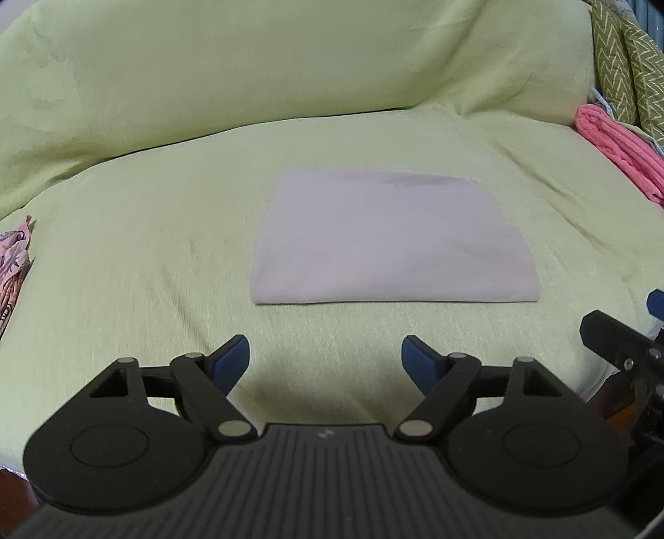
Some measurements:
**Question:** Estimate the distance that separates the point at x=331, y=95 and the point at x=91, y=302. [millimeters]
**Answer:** Approximately 536mm.

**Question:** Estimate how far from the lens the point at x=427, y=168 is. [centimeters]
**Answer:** Approximately 41.5cm.

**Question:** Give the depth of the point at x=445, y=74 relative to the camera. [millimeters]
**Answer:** Approximately 539mm.

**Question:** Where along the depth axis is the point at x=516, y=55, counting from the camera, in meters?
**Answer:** Approximately 0.466m.

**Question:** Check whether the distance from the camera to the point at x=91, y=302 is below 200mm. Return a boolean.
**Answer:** False

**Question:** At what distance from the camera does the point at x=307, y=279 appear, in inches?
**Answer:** Approximately 11.2in.

